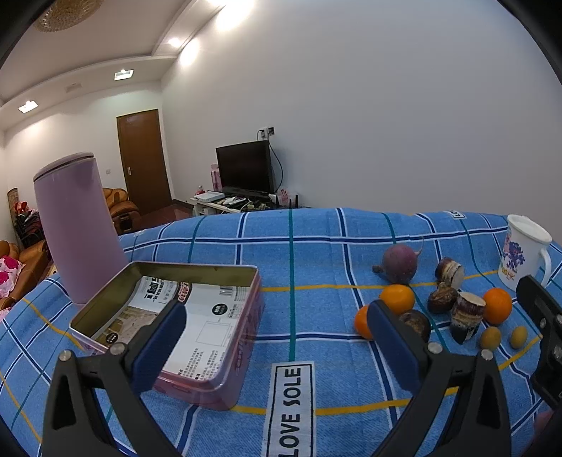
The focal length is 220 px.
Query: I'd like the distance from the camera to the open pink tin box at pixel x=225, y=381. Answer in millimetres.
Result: Approx. 118 millimetres.
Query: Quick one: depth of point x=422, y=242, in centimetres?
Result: Approx. 28.2 centimetres.
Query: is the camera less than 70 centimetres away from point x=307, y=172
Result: No.
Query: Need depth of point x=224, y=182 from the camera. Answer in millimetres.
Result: Approx. 2198 millimetres.
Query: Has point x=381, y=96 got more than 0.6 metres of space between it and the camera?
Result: Yes.
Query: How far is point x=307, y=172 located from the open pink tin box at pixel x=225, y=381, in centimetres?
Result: Approx. 158.1 centimetres.
